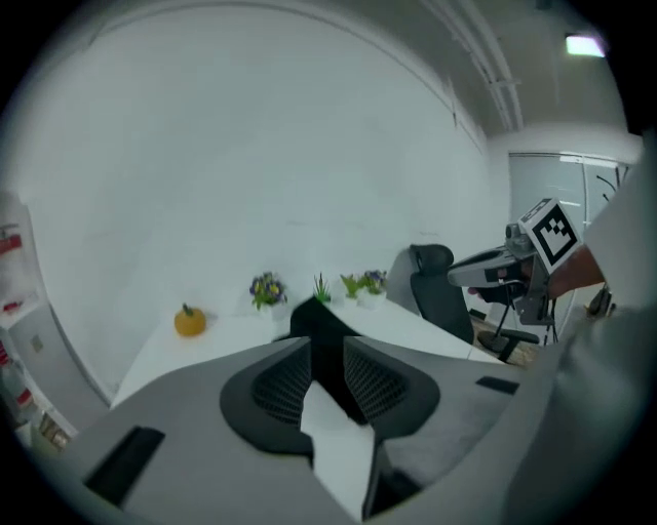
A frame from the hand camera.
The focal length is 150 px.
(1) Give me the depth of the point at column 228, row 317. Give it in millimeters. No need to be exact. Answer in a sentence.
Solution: The point at column 228, row 317 appears at a camera distance of 470 millimetres.
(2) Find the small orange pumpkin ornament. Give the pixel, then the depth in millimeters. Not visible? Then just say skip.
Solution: column 189, row 320, 339 millimetres
